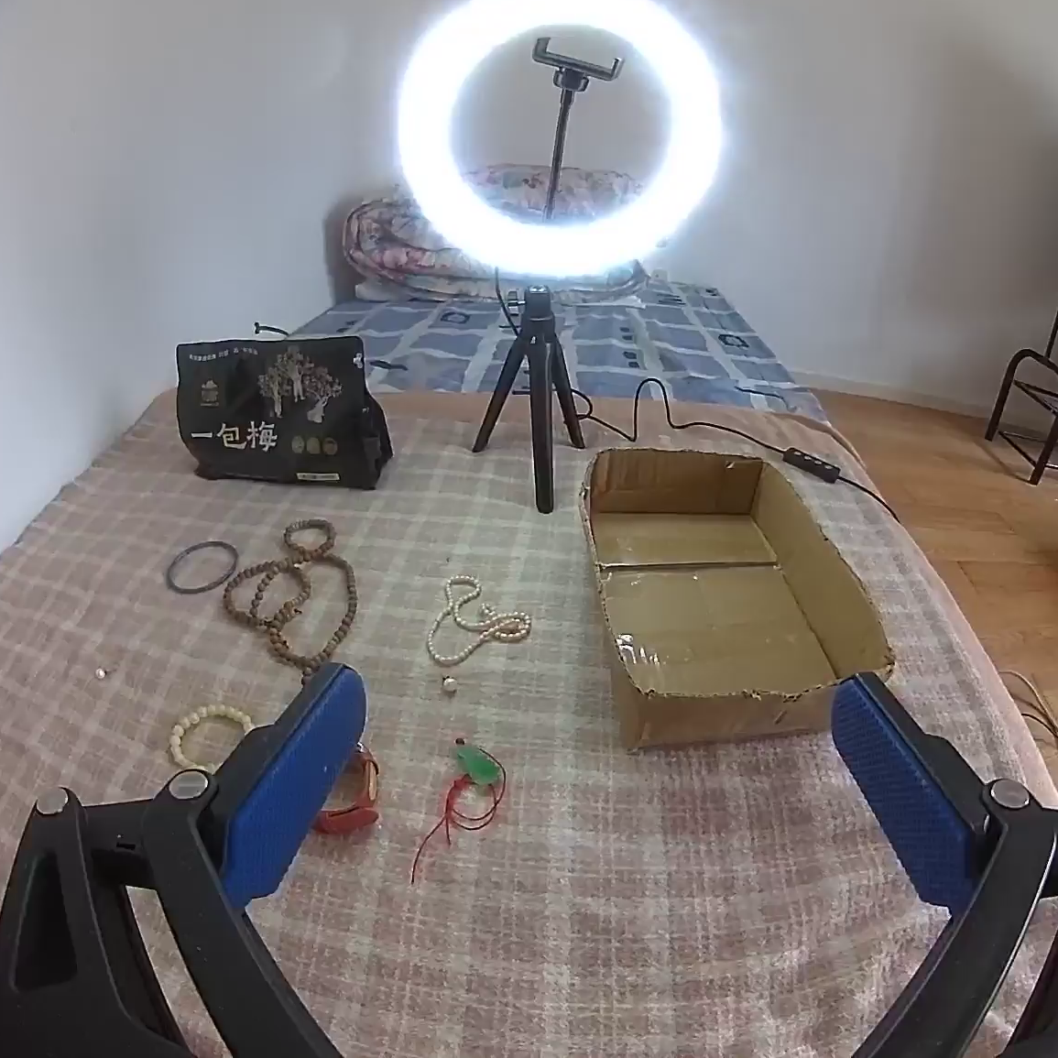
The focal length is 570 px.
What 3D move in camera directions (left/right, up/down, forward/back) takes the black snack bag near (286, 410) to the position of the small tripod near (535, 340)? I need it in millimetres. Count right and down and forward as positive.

248, -58, 11

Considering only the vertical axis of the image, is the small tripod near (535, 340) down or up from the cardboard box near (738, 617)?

up

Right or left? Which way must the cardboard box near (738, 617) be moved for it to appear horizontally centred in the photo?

left

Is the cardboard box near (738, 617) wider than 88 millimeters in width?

Yes

